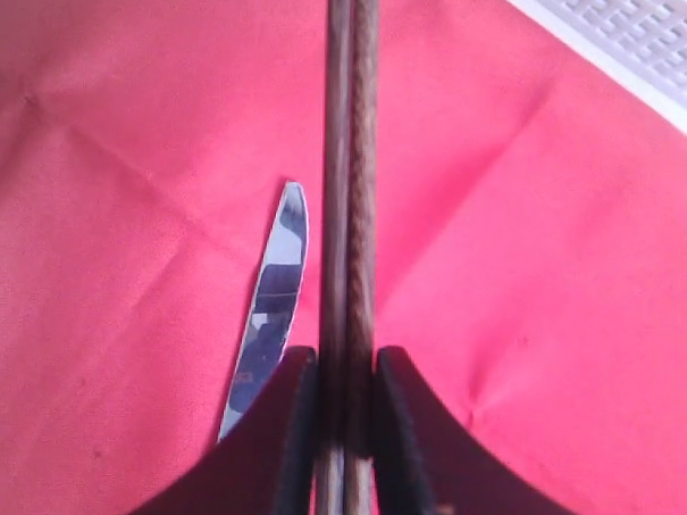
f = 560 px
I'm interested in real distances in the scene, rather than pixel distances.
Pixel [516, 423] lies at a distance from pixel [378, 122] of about 13 centimetres.
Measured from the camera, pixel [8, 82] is 21 centimetres away.
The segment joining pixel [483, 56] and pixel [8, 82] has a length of 18 centimetres.
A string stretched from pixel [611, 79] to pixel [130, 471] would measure 23 centimetres.
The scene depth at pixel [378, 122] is 22 centimetres.
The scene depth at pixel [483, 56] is 22 centimetres.
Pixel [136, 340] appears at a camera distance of 21 centimetres.
